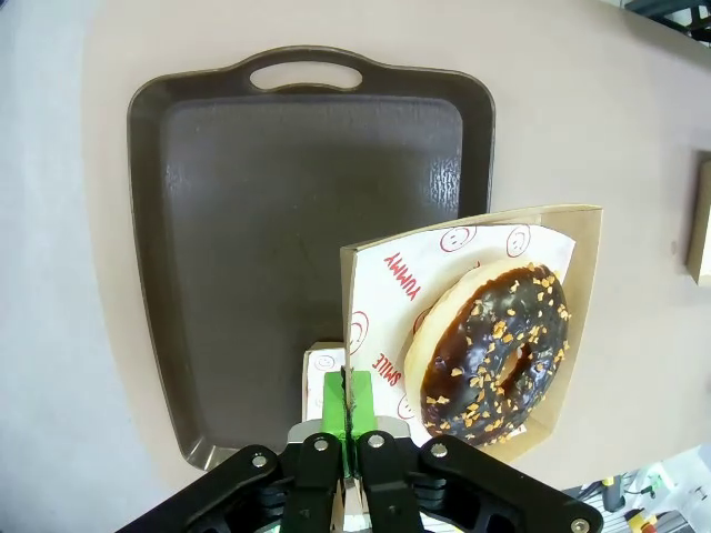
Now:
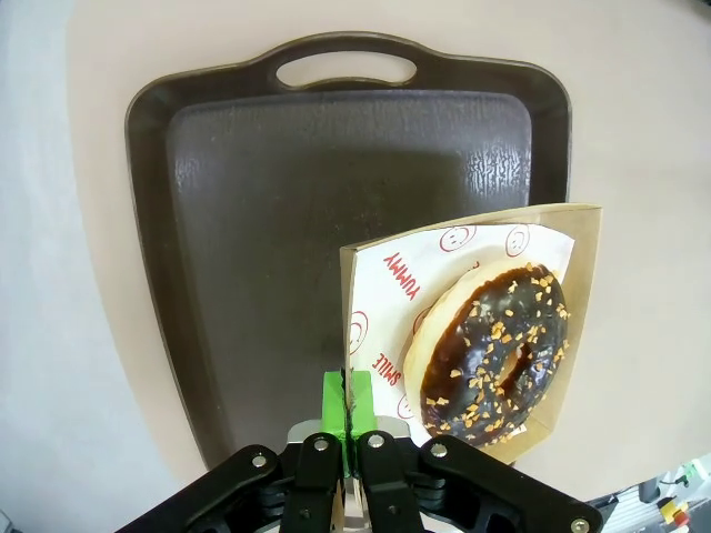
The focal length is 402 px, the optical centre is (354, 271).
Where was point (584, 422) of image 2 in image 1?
hidden
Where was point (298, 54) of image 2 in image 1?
[267, 63]
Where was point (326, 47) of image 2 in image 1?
[288, 58]
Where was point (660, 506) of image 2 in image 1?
[628, 519]
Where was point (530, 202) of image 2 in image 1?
[462, 192]
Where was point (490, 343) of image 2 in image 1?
moved
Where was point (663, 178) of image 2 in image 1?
[595, 175]
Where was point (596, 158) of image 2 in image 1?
[525, 155]
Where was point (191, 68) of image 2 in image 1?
[184, 71]
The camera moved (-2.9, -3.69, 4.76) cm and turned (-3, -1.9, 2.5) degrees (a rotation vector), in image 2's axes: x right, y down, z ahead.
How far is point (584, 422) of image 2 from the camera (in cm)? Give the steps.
In image 1: hidden, so can't triangulate
Depth: about 34.9 cm
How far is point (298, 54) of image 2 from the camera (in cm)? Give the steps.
In image 1: (267, 63)
Lens distortion: too large to triangulate
Depth: about 20.5 cm
